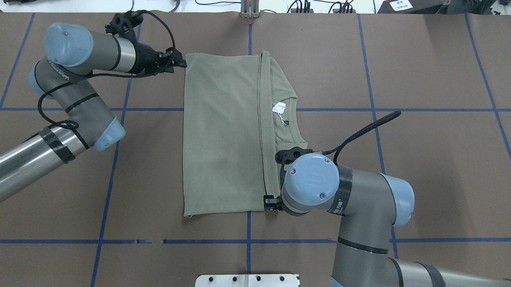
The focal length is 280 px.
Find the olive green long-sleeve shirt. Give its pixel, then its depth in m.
(228, 97), 0.902 m
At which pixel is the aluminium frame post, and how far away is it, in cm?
(249, 8), 99.1 cm
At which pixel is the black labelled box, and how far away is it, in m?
(396, 6), 1.101 m
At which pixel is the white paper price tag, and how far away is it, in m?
(279, 108), 0.900 m
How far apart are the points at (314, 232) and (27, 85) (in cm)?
102.9
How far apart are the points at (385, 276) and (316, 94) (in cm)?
63.1
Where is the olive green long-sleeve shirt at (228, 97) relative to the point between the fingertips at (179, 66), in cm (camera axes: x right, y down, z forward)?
13.2, 7.0, 10.1
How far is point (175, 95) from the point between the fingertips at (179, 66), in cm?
13.9
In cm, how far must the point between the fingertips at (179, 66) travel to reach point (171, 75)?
15.4
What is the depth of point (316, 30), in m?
1.02
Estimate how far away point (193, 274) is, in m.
0.73
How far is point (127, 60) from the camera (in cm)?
60.4
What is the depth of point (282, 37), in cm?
100.5
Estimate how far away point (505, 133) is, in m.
0.88
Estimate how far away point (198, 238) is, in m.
0.76
